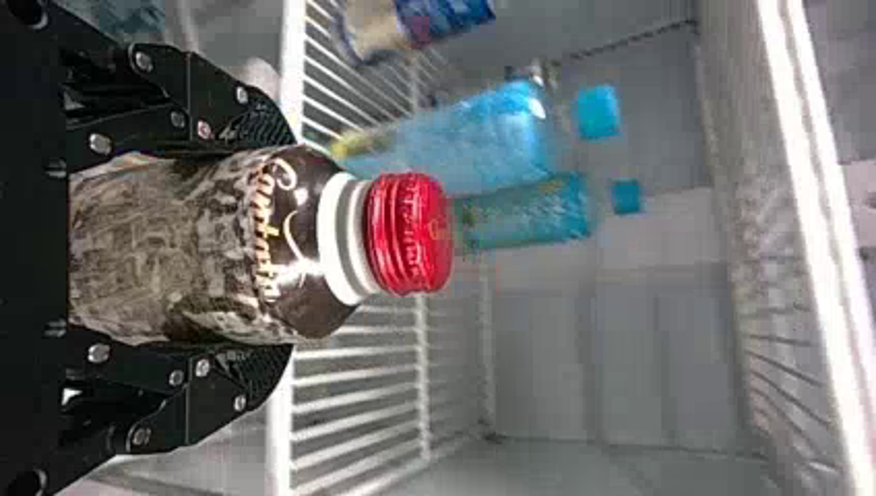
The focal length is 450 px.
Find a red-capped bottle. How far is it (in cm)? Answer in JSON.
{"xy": [238, 249], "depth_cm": 11.5}
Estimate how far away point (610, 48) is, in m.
0.55
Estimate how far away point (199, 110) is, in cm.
12.2
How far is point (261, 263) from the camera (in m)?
0.11
